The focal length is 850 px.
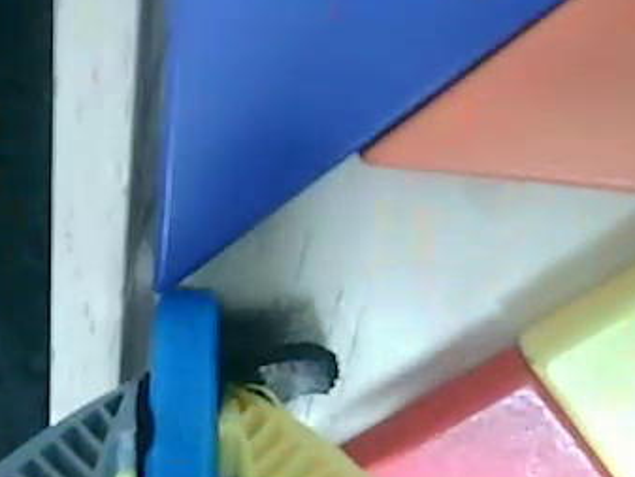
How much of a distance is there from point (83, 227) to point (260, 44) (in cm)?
3.1

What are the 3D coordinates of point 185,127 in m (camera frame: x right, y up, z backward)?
(-0.016, 0.013, -0.103)

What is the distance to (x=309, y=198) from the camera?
108 mm

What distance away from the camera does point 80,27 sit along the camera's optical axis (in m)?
0.096

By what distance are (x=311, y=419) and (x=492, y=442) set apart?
0.080 feet

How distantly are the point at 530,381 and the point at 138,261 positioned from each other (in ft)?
0.175

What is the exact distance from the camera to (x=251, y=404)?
0.114 metres

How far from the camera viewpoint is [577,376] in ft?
0.376

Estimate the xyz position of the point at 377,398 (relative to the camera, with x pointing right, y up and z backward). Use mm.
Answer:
(8, -22, -120)

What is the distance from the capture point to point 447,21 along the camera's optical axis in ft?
0.325

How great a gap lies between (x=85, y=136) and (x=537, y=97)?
0.171 ft

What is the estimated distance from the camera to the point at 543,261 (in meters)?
0.112

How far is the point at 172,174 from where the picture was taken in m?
0.105

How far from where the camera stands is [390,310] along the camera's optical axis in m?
0.114

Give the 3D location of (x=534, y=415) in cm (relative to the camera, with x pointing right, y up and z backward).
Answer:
(2.8, -2.3, -11.7)

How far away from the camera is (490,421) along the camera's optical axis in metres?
0.117

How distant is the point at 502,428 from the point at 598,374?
1.4cm

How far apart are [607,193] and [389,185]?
26 mm
